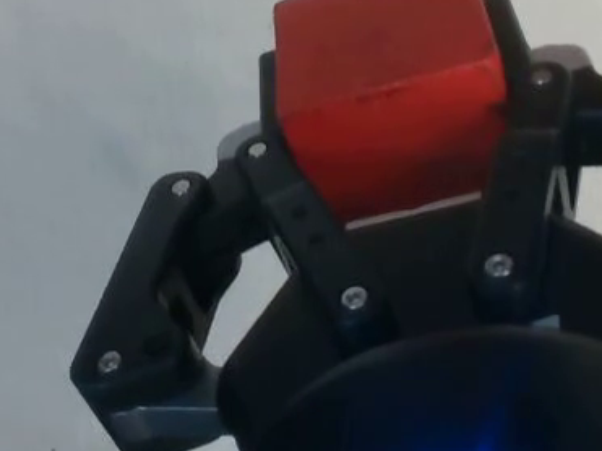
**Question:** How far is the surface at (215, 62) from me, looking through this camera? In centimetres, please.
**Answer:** 52.8 centimetres.

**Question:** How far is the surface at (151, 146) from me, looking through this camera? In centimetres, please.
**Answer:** 56.1 centimetres.

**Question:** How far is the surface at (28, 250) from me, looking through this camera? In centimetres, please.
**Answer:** 60.8 centimetres.

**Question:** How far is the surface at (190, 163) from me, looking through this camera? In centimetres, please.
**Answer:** 56.9 centimetres.

